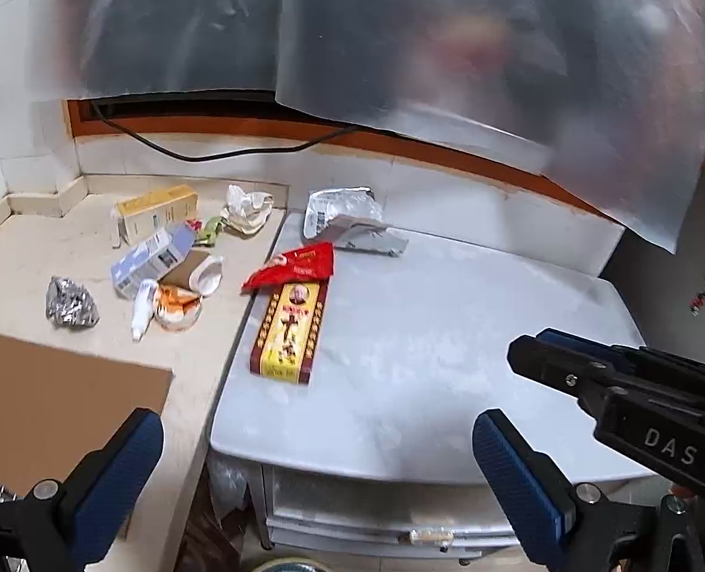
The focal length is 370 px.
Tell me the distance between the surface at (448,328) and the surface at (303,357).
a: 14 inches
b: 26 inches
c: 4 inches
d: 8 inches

d: 8 inches

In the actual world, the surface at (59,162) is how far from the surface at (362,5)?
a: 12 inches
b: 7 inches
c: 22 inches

c: 22 inches

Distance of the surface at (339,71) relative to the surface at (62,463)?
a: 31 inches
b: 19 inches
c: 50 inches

b: 19 inches

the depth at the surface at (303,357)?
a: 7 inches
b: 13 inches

b: 13 inches

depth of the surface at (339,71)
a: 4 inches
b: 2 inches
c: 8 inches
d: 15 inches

d: 15 inches

